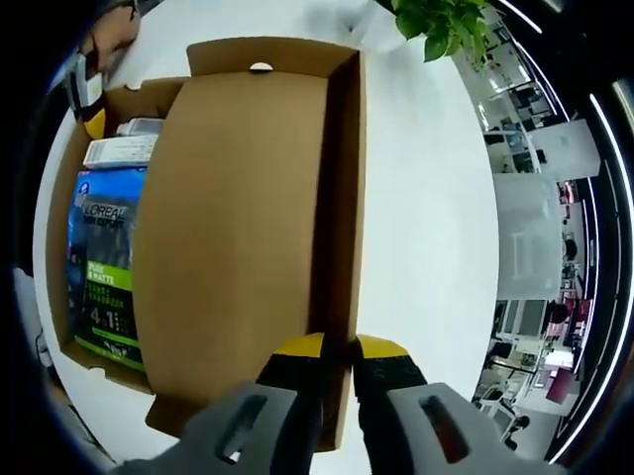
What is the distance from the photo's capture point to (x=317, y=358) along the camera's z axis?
0.257 feet

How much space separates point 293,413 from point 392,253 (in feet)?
0.935

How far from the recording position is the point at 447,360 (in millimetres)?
376

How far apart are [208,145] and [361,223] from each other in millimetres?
146

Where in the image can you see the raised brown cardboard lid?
(238, 228)

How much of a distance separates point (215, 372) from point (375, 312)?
231 mm

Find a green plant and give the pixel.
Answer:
(441, 22)

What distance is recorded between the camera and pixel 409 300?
1.058ft

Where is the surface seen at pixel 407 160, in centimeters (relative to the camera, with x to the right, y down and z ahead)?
(13.7, -14.5, 33.8)

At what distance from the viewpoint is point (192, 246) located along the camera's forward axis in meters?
0.133

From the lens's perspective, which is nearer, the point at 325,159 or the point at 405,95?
the point at 325,159

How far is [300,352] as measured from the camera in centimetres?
8.3

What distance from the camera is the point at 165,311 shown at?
124mm

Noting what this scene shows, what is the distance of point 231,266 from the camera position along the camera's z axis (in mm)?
137

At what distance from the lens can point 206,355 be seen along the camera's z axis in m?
0.125

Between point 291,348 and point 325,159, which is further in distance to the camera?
point 325,159

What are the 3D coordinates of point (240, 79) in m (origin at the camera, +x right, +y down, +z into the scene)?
(-0.095, -0.168, 0.152)

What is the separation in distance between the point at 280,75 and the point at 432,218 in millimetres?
334

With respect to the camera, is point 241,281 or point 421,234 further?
point 421,234
